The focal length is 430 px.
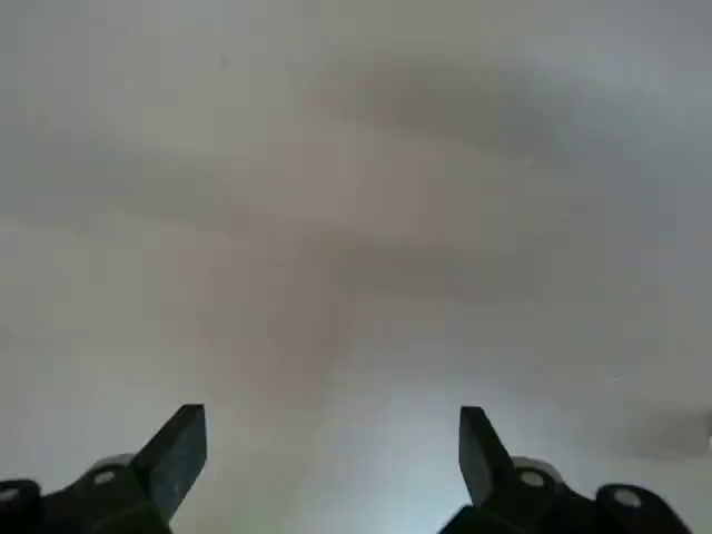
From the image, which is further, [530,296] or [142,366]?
[142,366]

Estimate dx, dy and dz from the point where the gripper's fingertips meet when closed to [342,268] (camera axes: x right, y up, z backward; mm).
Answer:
(-3, 54, -159)

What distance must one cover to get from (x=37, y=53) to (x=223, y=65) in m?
0.10

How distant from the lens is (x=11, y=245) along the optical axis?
0.30 m

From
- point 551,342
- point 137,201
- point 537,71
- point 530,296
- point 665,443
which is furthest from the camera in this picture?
point 665,443

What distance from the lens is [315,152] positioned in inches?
10.78

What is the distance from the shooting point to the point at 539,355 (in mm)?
358

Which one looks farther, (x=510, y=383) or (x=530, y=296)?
(x=510, y=383)

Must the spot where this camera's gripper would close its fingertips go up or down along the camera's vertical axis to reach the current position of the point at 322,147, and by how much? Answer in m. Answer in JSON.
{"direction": "up", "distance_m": 0.130}

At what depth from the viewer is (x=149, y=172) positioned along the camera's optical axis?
0.28 metres

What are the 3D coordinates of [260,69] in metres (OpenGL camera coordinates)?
(-0.056, 0.118, -0.250)

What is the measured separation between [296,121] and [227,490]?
37.1 cm

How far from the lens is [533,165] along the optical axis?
280mm

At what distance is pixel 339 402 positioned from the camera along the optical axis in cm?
38.0

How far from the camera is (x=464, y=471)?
0.13m

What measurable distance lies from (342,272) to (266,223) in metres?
0.06

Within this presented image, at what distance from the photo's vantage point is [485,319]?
0.34 metres

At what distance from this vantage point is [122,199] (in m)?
0.29

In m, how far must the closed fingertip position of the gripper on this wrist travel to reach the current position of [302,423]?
0.25

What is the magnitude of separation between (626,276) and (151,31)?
356mm

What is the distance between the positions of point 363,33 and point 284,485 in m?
0.41

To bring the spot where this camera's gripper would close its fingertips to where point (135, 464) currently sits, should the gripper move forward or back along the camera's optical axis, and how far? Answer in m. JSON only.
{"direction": "back", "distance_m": 0.049}

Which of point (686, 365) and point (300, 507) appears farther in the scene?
point (300, 507)

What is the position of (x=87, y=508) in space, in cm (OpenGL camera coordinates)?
(-5.5, -4.8, -8.7)

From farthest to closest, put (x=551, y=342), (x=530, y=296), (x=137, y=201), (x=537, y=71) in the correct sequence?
(x=551, y=342) > (x=530, y=296) > (x=137, y=201) > (x=537, y=71)

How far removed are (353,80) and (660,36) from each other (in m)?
0.18

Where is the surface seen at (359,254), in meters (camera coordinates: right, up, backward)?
(0.001, 0.014, -0.309)
